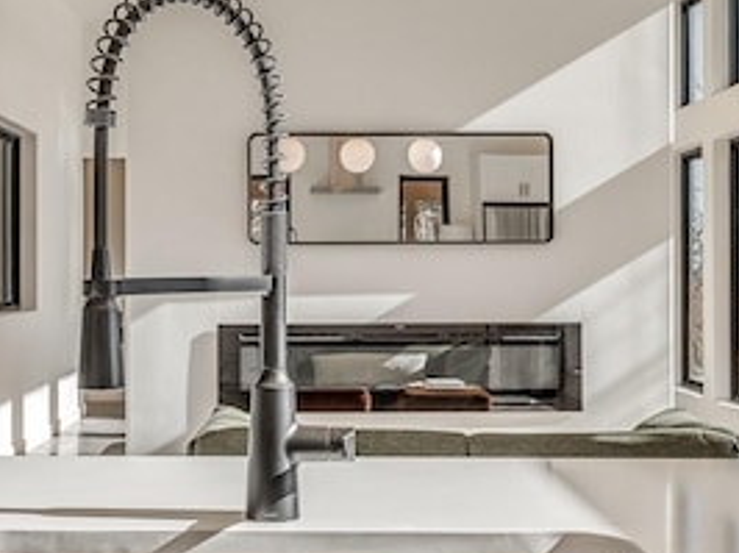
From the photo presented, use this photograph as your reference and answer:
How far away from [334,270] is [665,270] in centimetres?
170

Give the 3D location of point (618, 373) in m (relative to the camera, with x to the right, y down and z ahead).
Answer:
(1.25, 0.49, 6.91)

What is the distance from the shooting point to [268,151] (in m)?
1.31

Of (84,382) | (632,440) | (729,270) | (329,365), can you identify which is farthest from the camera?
(729,270)

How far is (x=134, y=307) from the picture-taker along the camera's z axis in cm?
665

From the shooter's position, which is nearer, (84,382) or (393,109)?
(84,382)

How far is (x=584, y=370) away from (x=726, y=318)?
1.60m

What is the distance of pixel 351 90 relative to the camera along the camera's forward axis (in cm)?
684

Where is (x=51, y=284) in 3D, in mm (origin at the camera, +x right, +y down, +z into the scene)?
(-2148, 56, 8937)

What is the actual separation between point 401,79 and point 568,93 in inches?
33.7

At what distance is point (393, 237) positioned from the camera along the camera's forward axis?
6.86m

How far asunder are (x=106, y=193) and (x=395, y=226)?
5572 millimetres

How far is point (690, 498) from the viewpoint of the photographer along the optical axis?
58.1 inches

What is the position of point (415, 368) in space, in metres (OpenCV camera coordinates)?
(0.22, 0.46, 6.73)

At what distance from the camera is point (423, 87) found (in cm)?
689

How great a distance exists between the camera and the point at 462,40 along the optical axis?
6.91 metres

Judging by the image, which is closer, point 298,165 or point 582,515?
point 582,515

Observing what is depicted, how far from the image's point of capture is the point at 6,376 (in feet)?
25.1

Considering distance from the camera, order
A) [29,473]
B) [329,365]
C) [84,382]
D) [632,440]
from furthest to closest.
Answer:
[329,365]
[632,440]
[29,473]
[84,382]

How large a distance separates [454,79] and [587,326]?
1425 millimetres

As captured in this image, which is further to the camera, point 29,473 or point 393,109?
point 393,109

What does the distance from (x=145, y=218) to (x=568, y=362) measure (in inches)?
88.2

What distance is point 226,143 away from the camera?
6.76 meters
